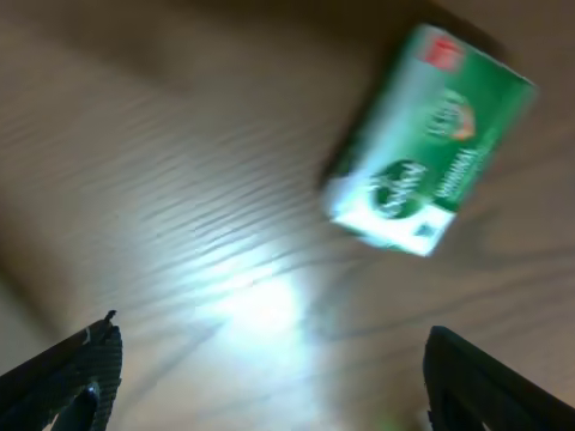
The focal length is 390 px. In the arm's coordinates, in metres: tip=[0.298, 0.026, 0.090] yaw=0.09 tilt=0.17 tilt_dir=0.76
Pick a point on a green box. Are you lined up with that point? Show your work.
Green box: pixel (429, 143)
Where the gripper would land: (241, 216)
Gap right in the picture ≈ 0.077 m
Gap up in the picture ≈ 0.040 m
Picture right, in the arm's axes = (cos(yaw), sin(yaw)) = (cos(0.09), sin(0.09)) = (0.996, 0.090)
Picture up, in the arm's axes = (-sin(yaw), cos(yaw)) = (-0.090, 0.996)
Move = gap right * picture right + gap up * picture up = 0.077 * (0.996, 0.090) + 0.040 * (-0.090, 0.996) = (0.073, 0.047) m
Target = tip + move = (0.298, 0.026) + (0.073, 0.047) = (0.371, 0.073) m
Distance to move = sqrt(0.073^2 + 0.047^2) = 0.087 m
Lined up (within 0.02 m)? 0.087 >= 0.02, so no
